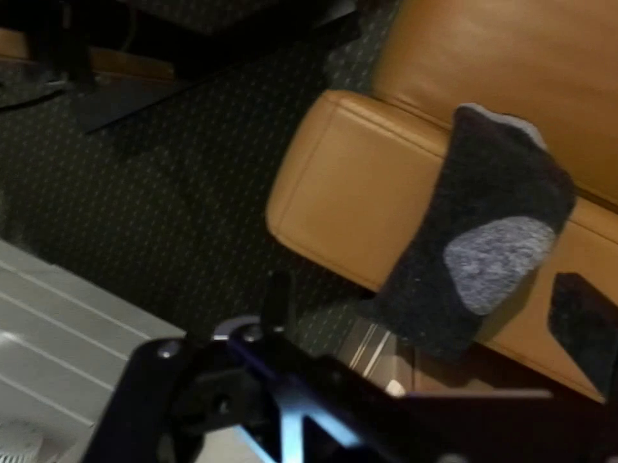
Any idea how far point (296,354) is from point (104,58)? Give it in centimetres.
My estimate is 35.2 cm.

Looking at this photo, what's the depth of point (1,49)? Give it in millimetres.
I'd say 295 mm.

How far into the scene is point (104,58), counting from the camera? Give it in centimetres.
It's about 37.7 cm away.

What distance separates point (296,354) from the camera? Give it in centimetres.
10.6 cm, roughly.

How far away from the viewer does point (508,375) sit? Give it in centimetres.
Roughly 45.1 cm.

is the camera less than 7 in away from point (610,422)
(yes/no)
Yes

